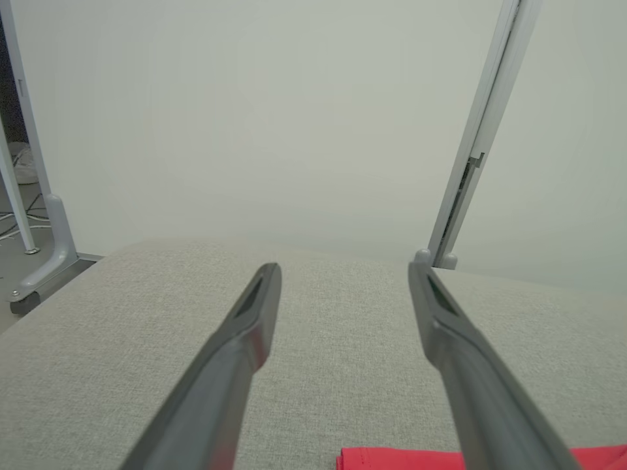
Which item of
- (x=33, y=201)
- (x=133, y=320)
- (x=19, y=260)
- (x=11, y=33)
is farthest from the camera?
(x=33, y=201)

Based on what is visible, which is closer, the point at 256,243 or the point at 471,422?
the point at 471,422

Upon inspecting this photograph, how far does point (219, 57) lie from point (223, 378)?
0.712 m

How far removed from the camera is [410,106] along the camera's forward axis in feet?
2.148

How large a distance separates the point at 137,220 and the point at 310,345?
71.9 centimetres

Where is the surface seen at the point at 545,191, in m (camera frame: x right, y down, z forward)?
(0.550, -0.102, 0.701)

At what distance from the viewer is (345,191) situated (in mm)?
761

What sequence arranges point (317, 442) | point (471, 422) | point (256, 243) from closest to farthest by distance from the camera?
point (471, 422)
point (317, 442)
point (256, 243)

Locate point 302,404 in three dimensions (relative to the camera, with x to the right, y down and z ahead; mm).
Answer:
(-9, 133, 256)

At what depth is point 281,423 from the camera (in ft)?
0.797

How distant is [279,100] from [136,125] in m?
0.320

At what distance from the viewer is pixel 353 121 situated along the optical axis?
0.682m

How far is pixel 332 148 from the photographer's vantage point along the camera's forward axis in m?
0.715

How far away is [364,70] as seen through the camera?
630 millimetres

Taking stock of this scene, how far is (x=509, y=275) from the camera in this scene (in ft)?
2.687

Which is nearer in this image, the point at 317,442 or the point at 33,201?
the point at 317,442

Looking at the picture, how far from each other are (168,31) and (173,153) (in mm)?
245

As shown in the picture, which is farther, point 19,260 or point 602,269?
point 19,260

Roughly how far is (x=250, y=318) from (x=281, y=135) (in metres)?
0.677

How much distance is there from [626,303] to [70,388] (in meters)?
0.695

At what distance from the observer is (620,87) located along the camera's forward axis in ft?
1.868

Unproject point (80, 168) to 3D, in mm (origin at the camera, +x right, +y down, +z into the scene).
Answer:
(-543, -157, 798)

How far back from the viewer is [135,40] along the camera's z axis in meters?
0.645
